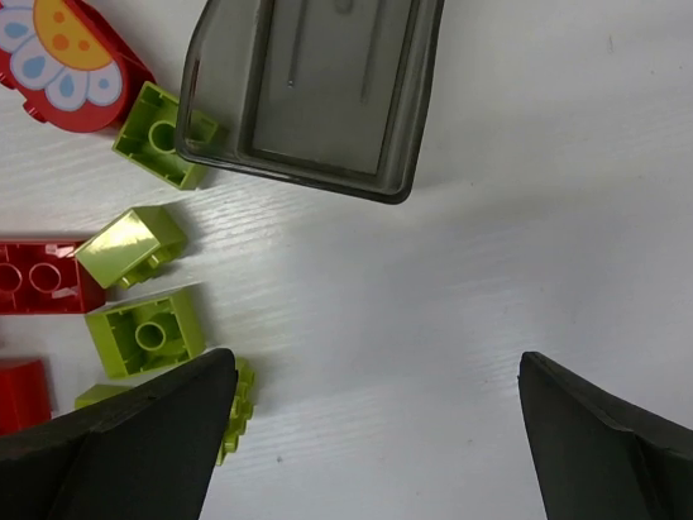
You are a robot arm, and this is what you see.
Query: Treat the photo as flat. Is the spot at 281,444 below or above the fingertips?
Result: The spot at 281,444 appears below the fingertips in the photo.
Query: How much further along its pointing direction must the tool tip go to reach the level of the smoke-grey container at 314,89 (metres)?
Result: For the fingertips to be even with the smoke-grey container at 314,89, the arm must advance 0.133 m.
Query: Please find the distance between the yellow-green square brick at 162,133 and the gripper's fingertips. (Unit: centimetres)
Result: Straight-line range from the fingertips to the yellow-green square brick at 162,133: 13.7 cm.
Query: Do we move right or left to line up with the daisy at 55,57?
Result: The daisy at 55,57 lies to the gripper's left.
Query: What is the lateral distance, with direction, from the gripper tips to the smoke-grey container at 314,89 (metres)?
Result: The lateral offset of the smoke-grey container at 314,89 from the gripper fingertips is 0.031 m left.
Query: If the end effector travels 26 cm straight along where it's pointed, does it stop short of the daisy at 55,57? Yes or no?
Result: no
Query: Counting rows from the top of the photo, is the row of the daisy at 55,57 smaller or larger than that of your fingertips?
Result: The row number is smaller for the daisy at 55,57.
